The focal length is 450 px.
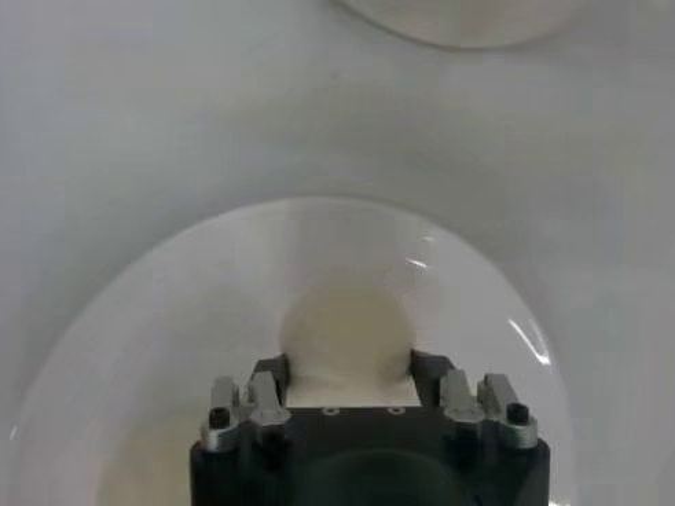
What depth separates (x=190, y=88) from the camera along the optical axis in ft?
0.828

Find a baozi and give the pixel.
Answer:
[347, 334]

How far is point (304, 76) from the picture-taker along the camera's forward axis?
0.883ft

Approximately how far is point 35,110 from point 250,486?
218 mm

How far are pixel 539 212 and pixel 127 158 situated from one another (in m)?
0.257

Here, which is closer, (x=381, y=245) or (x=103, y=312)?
(x=103, y=312)

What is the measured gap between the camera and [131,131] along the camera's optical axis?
0.243m

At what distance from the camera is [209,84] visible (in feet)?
0.837

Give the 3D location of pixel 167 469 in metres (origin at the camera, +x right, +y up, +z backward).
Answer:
(-0.090, -0.113, -0.233)

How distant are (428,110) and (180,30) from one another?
0.153 metres

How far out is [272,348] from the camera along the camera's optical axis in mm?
251

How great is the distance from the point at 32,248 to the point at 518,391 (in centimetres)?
28.7

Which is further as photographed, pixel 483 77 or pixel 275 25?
pixel 483 77

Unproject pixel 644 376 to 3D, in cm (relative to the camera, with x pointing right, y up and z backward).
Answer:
(21.7, -8.7, -31.9)

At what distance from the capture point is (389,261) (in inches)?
10.44

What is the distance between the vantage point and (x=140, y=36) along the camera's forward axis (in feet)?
0.812

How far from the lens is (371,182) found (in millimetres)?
275

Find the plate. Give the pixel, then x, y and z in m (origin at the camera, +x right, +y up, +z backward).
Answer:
(151, 323), at (-0.095, -0.036, -0.230)

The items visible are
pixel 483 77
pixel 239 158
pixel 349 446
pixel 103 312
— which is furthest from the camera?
pixel 483 77
